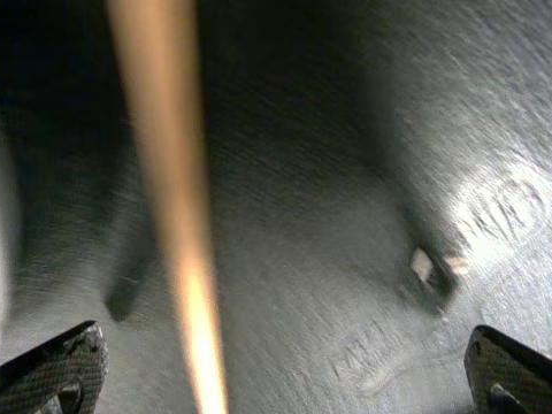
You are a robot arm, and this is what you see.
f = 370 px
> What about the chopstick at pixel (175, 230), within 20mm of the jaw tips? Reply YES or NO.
NO
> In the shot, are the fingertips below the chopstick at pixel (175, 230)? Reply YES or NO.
YES
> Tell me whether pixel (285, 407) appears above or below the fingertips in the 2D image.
below
